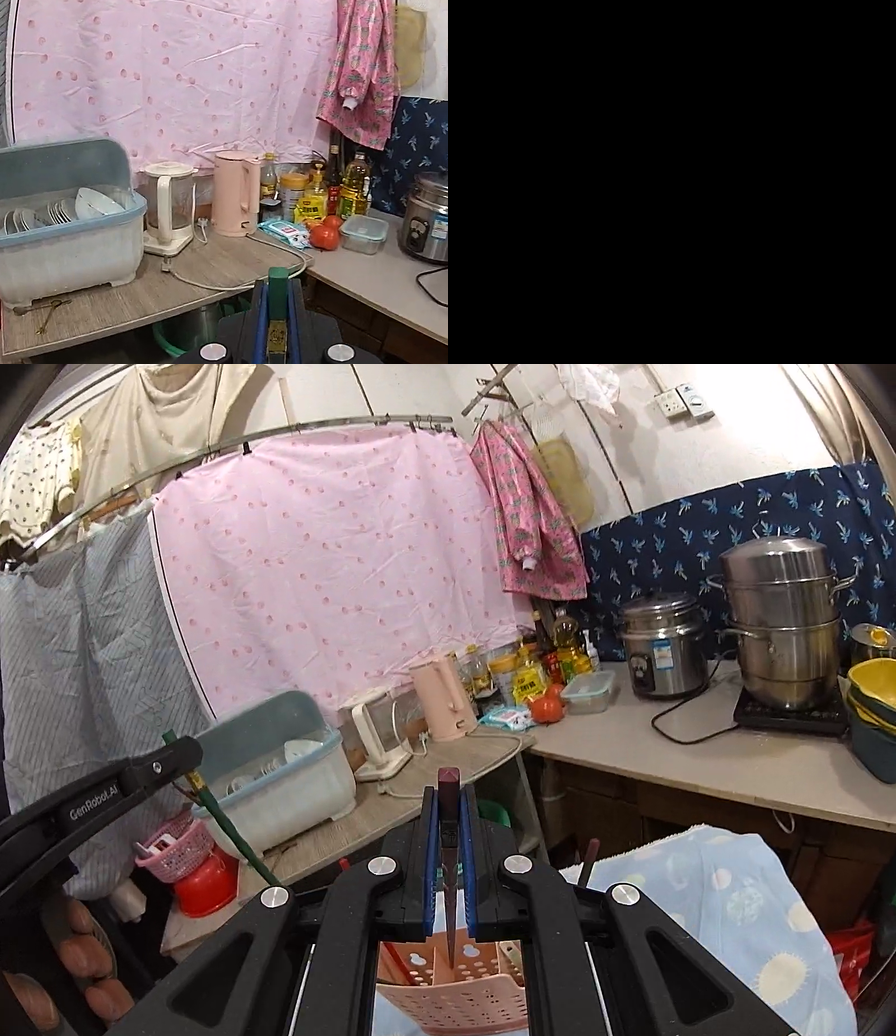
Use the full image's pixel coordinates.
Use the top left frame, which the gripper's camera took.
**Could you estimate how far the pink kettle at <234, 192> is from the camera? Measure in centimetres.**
96.0

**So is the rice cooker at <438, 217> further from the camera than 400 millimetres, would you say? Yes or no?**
yes

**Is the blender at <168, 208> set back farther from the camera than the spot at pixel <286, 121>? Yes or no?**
no

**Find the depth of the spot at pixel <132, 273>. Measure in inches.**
28.4

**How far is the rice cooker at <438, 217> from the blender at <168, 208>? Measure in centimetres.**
76.5

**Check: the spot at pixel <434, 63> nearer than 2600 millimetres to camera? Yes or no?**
yes

